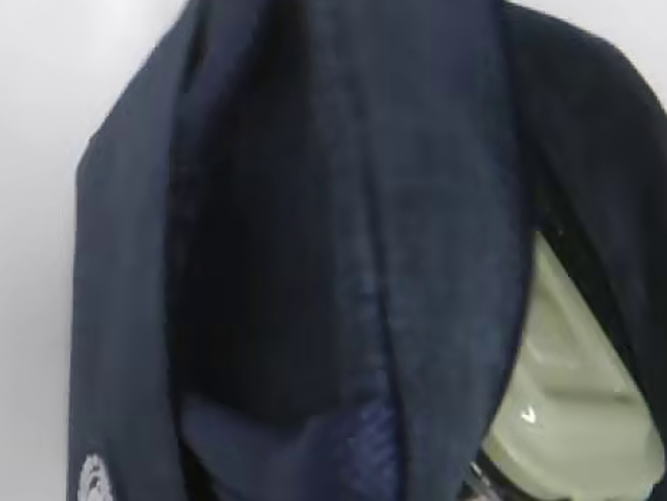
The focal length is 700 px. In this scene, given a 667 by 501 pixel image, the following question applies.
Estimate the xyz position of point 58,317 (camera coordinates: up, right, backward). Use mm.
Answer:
(-31, -127, -329)

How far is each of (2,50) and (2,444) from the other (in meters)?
0.190

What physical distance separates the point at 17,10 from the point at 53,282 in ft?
0.471

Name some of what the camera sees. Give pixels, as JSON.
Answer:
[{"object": "bag", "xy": [339, 270]}]

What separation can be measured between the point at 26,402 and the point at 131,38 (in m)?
0.186

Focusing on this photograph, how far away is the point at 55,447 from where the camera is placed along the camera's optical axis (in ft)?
1.040

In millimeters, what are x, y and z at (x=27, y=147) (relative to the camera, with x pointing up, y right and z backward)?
(50, -148, -344)

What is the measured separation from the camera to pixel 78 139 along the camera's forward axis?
0.347 m

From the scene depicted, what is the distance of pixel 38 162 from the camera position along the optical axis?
1.126ft

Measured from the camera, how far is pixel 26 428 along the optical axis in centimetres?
31.7

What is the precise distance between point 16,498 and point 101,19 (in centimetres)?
23.4

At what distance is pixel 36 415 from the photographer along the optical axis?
0.319m

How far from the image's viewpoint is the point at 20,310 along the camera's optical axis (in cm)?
32.8

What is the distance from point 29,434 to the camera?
1.040ft

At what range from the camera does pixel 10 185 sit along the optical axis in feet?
1.113
